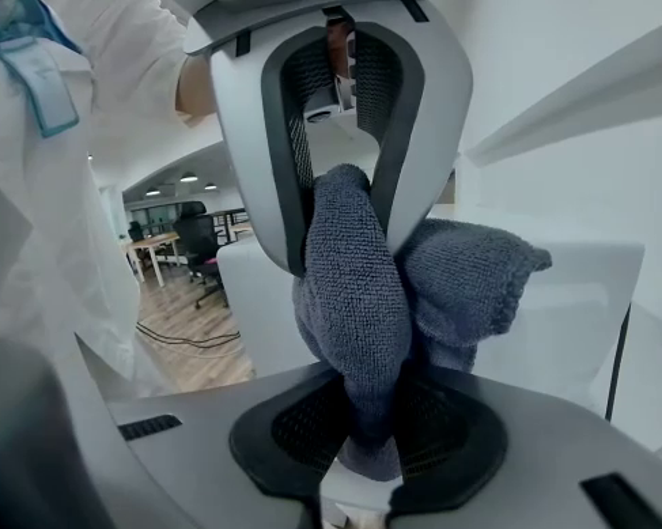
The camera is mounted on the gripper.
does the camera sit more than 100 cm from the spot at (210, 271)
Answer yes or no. Yes.
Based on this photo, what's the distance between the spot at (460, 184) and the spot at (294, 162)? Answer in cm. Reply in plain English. Going straight from the spot at (460, 184) to the spot at (294, 162) covers 242.4 cm.
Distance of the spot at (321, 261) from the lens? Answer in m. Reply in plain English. The spot at (321, 261) has a depth from the camera of 0.078 m.
